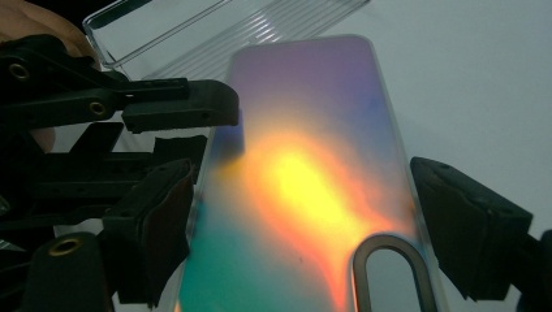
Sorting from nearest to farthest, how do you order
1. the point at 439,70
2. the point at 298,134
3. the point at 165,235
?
the point at 165,235
the point at 298,134
the point at 439,70

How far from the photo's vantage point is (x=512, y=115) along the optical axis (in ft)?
0.61

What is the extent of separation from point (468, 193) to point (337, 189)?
1.28 inches

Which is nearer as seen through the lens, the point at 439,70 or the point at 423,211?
the point at 423,211

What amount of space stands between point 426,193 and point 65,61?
0.14 meters

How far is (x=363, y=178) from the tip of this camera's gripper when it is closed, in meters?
0.03

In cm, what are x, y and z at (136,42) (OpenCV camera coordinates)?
(-16.8, -13.7, 33.8)

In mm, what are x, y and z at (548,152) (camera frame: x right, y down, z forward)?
(162, -2, 167)

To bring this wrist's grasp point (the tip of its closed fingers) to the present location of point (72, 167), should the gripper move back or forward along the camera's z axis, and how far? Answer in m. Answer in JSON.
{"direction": "forward", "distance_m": 0.021}

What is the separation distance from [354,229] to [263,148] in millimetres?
38

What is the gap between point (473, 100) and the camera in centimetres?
19.9

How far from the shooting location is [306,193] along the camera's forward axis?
8.5 centimetres

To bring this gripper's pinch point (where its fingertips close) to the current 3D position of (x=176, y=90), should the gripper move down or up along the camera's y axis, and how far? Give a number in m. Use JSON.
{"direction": "up", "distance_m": 0.033}

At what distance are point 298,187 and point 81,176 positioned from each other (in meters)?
0.11

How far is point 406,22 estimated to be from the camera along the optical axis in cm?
26.1

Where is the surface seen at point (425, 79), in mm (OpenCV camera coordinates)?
(116, -59, 219)

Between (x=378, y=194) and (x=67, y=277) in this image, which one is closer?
(x=67, y=277)

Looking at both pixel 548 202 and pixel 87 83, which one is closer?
pixel 87 83

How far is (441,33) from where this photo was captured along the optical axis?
243 millimetres

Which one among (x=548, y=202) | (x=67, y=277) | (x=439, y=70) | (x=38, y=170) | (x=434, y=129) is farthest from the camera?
(x=439, y=70)

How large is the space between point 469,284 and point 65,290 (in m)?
0.09

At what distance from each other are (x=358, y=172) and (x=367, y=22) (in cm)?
24.0

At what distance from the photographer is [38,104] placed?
0.10m

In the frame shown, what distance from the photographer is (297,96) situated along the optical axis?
103 mm

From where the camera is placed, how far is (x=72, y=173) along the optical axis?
13.1 centimetres

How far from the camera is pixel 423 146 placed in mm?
187

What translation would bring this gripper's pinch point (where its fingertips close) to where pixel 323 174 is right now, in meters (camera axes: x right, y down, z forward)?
(0.006, -0.001, -0.025)
